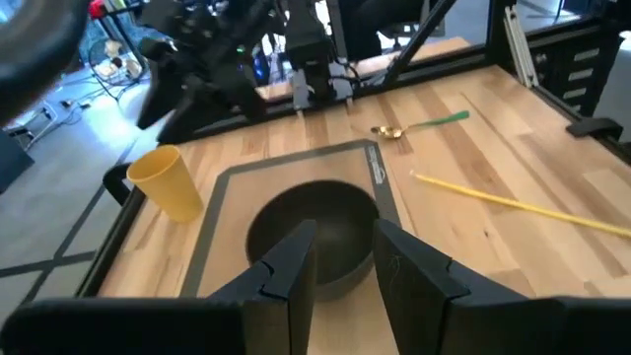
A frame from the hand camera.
Q: To reach the gold spoon seen at (388, 132), which way would the yellow cup seen at (159, 173) need to slide across the image, right or left?
A: right
Q: Quick check: is the yellow cup seen at (159, 173) more than 9.3 cm wide? True or false?
A: false
